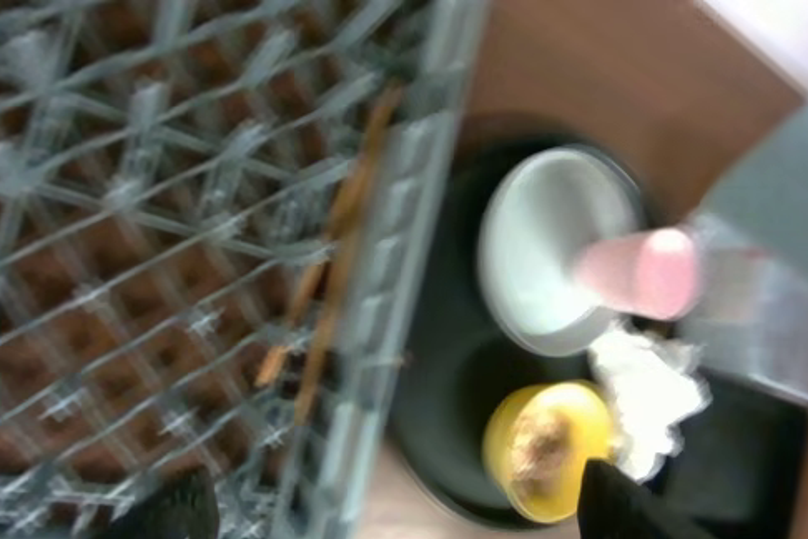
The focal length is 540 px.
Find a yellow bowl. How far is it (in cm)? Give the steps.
Pixel: (572, 398)
Edge pixels: (512, 502), (580, 381)
Size in the image = sqrt((580 - 512)**2 + (502 - 381)**2) = 139 px
True size ~ 11.8 cm
Depth = focal length * true size / size in the image = 540 * 11.8 / 139 = 45.8 cm
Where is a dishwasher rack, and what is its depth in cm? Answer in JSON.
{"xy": [113, 140], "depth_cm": 32.5}
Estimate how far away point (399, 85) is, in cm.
39.1
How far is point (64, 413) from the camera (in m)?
0.33
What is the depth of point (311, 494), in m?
0.35
